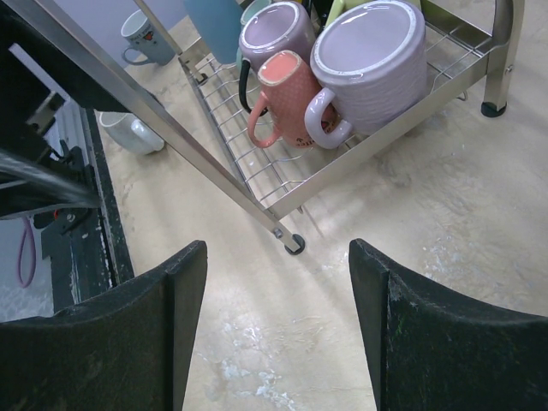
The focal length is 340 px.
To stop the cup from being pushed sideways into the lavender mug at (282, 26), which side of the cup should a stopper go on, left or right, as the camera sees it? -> left
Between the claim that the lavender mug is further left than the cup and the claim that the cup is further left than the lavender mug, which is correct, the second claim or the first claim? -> the first claim
